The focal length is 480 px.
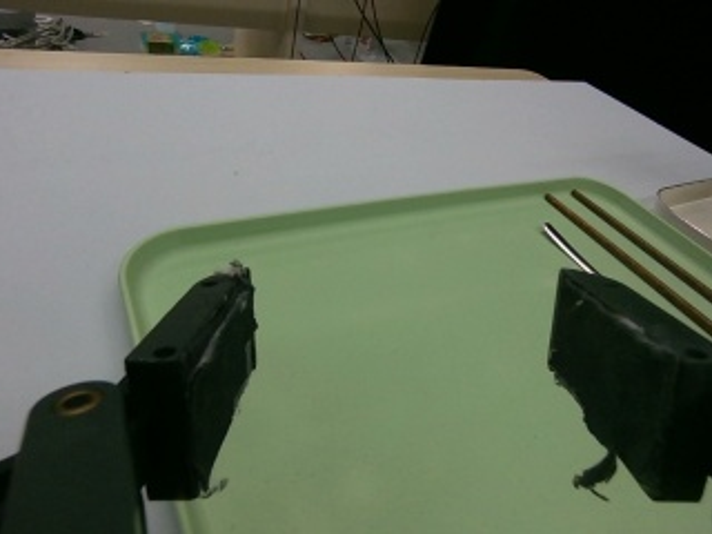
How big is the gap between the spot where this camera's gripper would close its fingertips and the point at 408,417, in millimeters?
107

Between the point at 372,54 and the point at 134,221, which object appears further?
the point at 372,54

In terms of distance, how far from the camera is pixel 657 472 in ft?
0.231

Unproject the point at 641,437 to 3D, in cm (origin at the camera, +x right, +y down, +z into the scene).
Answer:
(4.4, 2.6, 7.3)

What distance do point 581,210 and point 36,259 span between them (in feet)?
1.185

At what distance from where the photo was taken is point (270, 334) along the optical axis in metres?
0.220

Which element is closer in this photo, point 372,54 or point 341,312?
point 341,312

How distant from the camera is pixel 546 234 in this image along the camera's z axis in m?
0.336

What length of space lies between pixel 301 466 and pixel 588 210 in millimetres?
307

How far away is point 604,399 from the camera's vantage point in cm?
8.3

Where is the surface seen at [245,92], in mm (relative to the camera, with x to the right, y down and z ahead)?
(-96, -153, 422)

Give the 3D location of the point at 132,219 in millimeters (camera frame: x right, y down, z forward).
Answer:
(-123, -26, 266)

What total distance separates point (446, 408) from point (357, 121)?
0.287 metres

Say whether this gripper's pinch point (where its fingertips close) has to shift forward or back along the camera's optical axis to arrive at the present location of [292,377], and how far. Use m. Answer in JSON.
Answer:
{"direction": "forward", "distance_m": 0.093}

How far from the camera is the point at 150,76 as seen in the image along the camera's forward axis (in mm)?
411

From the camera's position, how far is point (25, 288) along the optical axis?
8.54 inches

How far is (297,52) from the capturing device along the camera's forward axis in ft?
5.692

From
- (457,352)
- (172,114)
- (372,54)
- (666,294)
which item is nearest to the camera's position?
(457,352)

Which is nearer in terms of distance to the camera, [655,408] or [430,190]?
[655,408]

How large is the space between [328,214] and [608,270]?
0.190 metres

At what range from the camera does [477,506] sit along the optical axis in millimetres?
178

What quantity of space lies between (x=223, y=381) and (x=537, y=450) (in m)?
0.167

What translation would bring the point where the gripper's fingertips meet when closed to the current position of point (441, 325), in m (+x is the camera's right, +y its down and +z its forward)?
(0.032, 0.024, 0.134)

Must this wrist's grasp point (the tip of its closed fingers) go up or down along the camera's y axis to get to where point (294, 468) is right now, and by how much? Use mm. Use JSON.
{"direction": "down", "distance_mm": 67}

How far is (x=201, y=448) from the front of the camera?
0.236ft

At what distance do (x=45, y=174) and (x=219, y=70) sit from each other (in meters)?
0.247

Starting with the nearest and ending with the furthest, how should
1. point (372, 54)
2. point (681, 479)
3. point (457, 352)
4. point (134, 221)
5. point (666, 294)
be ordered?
point (681, 479), point (457, 352), point (134, 221), point (666, 294), point (372, 54)
